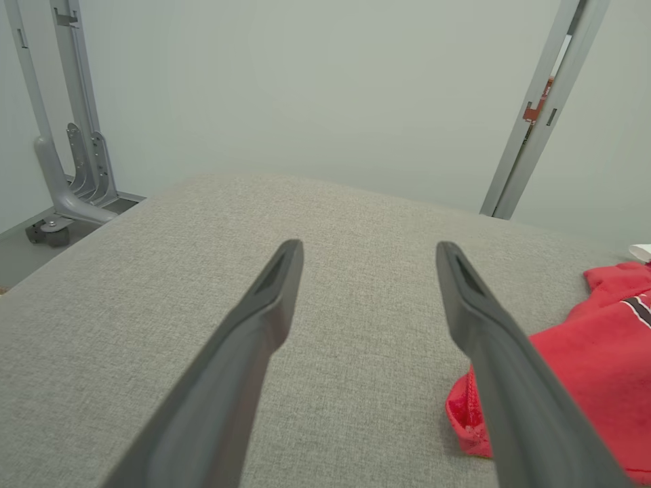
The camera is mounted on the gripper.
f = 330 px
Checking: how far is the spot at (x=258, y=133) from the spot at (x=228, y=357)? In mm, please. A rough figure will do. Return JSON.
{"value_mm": 774}
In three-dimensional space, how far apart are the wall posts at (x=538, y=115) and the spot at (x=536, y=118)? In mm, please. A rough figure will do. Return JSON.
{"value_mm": 6}
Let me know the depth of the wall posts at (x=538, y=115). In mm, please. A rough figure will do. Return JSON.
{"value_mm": 621}
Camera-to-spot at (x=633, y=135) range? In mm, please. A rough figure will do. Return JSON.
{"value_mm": 590}
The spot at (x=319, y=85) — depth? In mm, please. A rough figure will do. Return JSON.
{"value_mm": 692}
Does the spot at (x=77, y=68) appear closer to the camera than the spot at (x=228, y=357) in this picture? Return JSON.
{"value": false}
